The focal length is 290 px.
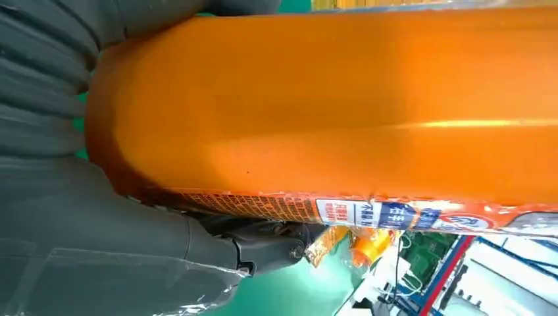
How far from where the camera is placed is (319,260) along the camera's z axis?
52.0 centimetres

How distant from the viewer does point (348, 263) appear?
0.66 meters

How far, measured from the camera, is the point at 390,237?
549mm
